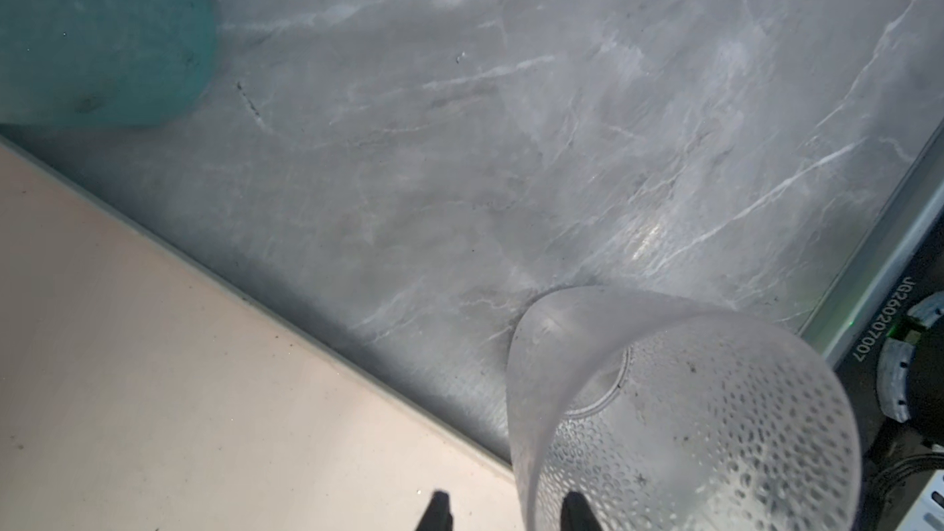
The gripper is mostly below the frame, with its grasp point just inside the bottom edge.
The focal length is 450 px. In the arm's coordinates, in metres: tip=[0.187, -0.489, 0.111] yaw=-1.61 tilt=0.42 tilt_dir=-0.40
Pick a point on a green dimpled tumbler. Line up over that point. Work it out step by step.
Green dimpled tumbler: pixel (49, 11)
Going straight down, the gripper lands at: (468, 376)
Error right in the picture ≈ -0.086 m
Error up in the picture ≈ 0.097 m
Picture right, in the arm's axes = (cos(yaw), sin(yaw)) = (cos(-1.61), sin(-1.61)) = (-0.039, -0.999)
Picture up, in the arm's axes = (-sin(yaw), cos(yaw)) = (0.999, -0.039)
Move = error right × picture right + error up × picture up = -0.086 × (-0.039, -0.999) + 0.097 × (0.999, -0.039) = (0.100, 0.082) m
Goal = tip + move = (0.187, -0.489) + (0.100, 0.082) = (0.287, -0.407) m
Length of the move = √(0.100² + 0.082²) = 0.129 m
Lined up before moving (within 0.02 m)? 0.129 ≥ 0.02, so no
